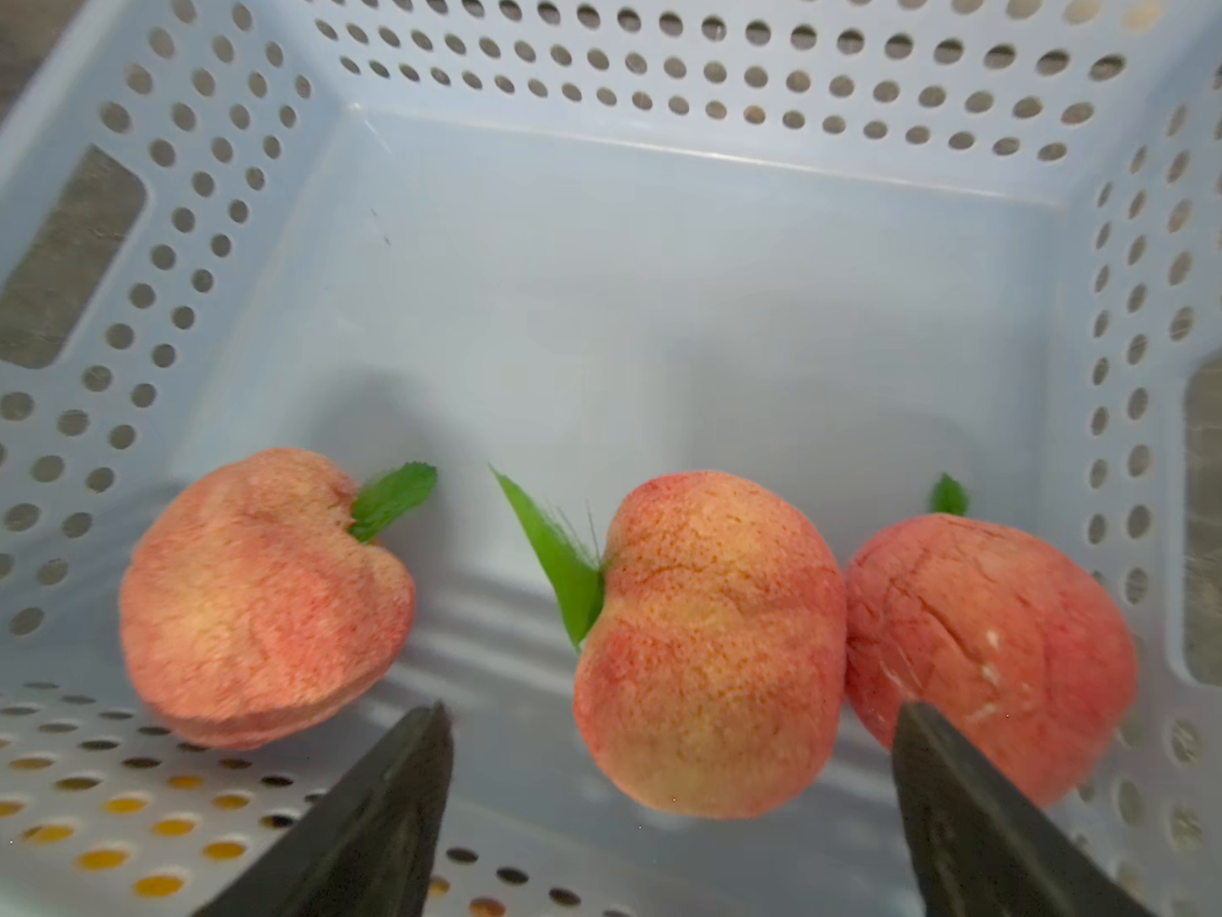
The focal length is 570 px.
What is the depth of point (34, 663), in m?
0.18
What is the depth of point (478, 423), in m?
0.21
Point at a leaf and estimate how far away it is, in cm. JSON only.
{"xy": [394, 493], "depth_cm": 18.5}
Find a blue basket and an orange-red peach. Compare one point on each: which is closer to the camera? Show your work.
Blue basket: at (826, 208), depth ≈ 21.9 cm
Orange-red peach: at (264, 609), depth ≈ 13.8 cm
Comparison: 13.8 < 21.9
Closer: orange-red peach
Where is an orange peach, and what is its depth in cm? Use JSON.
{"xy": [984, 630], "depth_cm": 11.8}
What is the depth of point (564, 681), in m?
0.18
